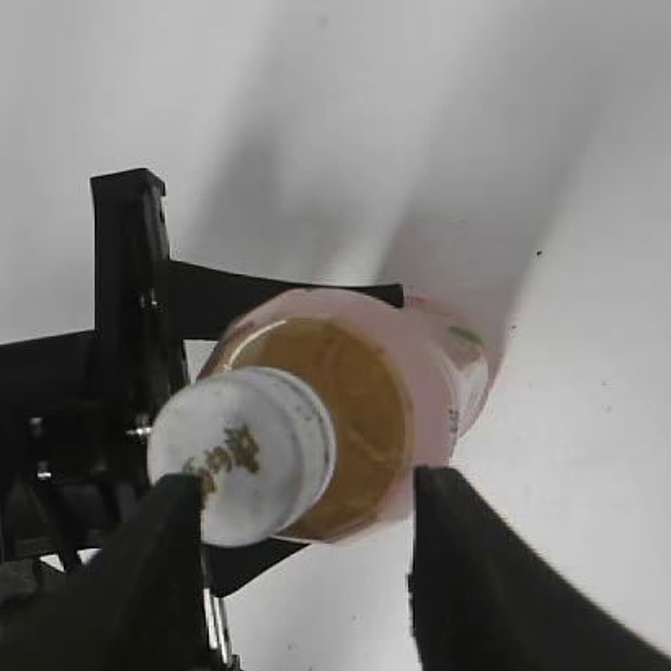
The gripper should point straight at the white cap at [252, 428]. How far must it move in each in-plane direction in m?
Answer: 0.009 m left and 0.008 m up should do it.
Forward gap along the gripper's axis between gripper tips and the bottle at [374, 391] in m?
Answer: I'd say 0.053 m.
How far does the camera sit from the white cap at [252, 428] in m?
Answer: Depth: 0.133 m.
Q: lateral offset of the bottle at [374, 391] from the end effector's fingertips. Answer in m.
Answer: 0.015 m right.
